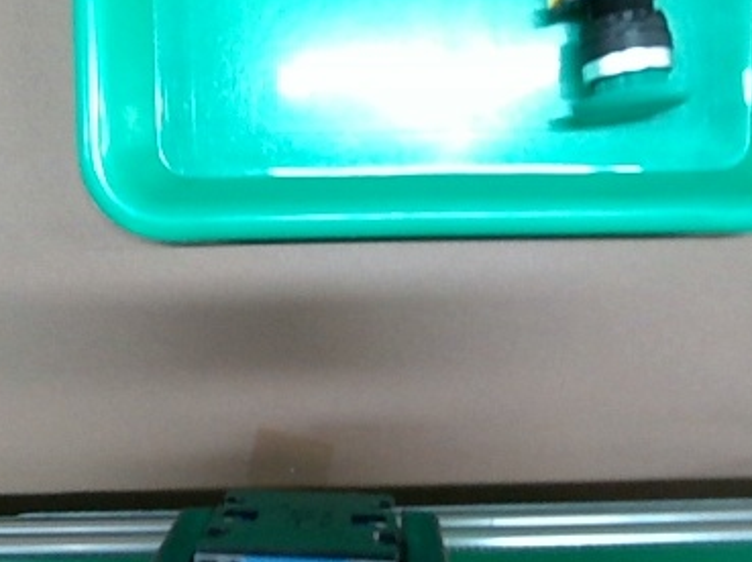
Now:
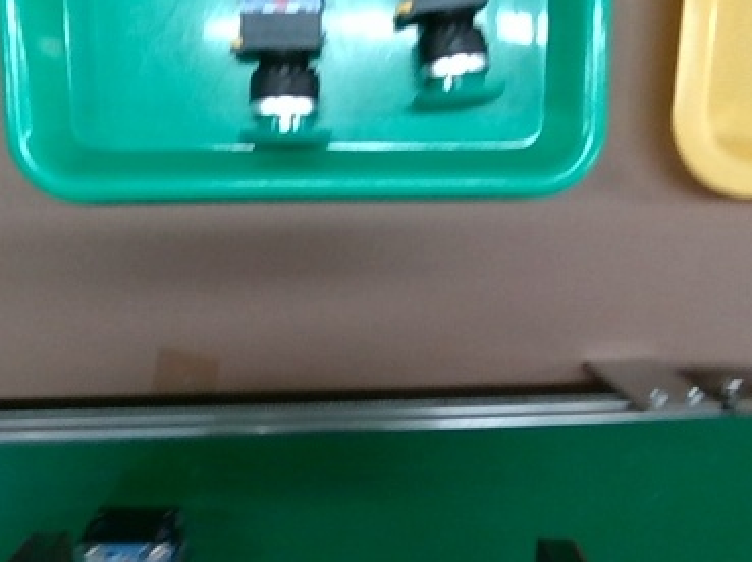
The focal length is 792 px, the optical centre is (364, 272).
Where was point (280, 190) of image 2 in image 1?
[419, 224]
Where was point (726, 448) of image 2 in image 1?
out of view
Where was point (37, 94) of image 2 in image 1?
[117, 107]
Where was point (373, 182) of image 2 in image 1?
[540, 213]
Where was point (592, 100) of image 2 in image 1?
out of view
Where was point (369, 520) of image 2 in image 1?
out of view
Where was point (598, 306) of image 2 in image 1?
out of view
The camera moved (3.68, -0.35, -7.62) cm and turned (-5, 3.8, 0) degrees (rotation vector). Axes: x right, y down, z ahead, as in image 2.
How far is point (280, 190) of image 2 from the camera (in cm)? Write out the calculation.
In image 1: (419, 224)
Lens distortion: small
With the camera's turn undone = (419, 224) rotated by (5, -3.8, 0) degrees = (367, 154)
Disparity in x = 367 − 280 = 87 px
Pixels from centre = 367 − 364 = 3 px
Depth = (focal length × move right − pixels from centre × move ahead) ÷ disparity = (792 × 3.68 − 3 × (-7.62)) ÷ 87 = (2914.56 − (-22.86)) ÷ 87 = 2937.42 ÷ 87 = 33.8 cm
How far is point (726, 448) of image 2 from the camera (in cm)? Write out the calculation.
In image 1: out of view, so can't triangulate
Estimated depth ≈ 31.6 cm
